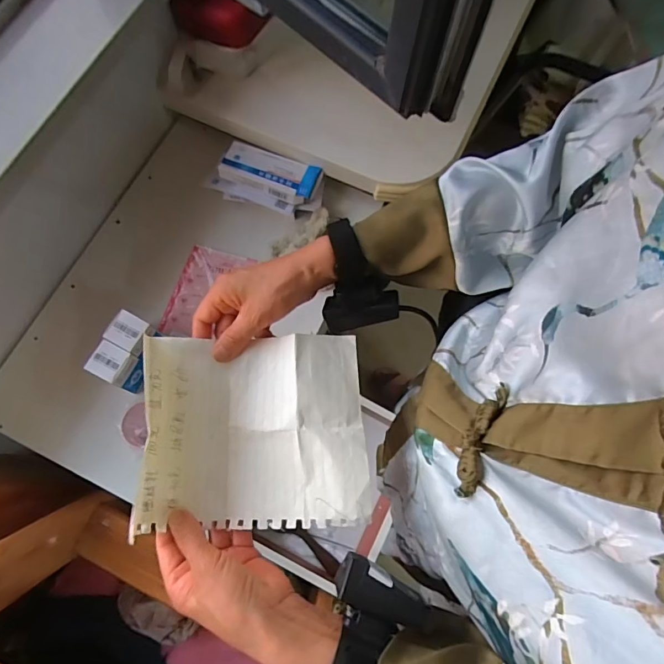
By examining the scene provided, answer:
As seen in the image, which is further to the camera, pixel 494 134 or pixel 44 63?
pixel 494 134

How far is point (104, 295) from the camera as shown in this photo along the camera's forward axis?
69.7 centimetres

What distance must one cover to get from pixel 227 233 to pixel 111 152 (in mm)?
211

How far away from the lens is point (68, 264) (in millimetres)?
676

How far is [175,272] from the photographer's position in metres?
0.761

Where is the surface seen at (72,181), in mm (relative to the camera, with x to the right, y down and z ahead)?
(-389, -224, 655)

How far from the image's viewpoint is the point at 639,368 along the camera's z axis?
0.739 ft

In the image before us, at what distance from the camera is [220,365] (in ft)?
1.368

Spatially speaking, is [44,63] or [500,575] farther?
[44,63]

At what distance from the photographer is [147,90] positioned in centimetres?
69.9

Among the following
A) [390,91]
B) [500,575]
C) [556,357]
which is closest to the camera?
[500,575]

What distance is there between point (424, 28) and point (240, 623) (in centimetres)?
53.7

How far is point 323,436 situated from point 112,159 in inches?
22.95

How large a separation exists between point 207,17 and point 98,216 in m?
0.345

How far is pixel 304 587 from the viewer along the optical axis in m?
0.616

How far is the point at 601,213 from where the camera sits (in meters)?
0.270

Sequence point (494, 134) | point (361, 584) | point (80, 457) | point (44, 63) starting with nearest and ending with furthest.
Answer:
point (361, 584) < point (80, 457) < point (44, 63) < point (494, 134)

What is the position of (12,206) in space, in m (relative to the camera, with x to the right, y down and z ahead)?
(-0.438, -0.171, 0.600)

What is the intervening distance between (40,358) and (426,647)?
0.627 meters

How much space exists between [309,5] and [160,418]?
462 millimetres

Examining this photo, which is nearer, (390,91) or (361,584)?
(361,584)

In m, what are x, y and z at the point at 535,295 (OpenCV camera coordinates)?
(0.140, -0.025, 0.306)

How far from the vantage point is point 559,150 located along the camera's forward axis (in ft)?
1.070
